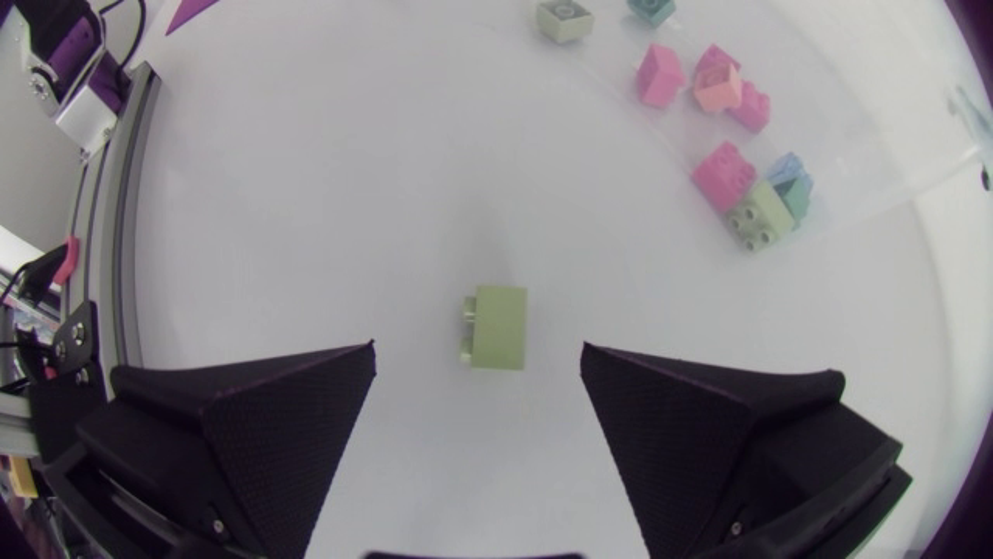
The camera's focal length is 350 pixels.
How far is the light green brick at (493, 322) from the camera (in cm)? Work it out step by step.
Physical size ≈ 3.0 cm
Opposite edges: (491, 368), (495, 285)
Apparent size = sqrt((495 - 491)^2 + (368 - 285)^2) = 83 px
Distance from the camera = focal length * physical size / apparent size = 350 * 3.0 / 83 = 12.7 cm
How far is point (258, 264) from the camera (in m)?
0.164
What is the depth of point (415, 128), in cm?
19.1
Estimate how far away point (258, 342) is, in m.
0.151
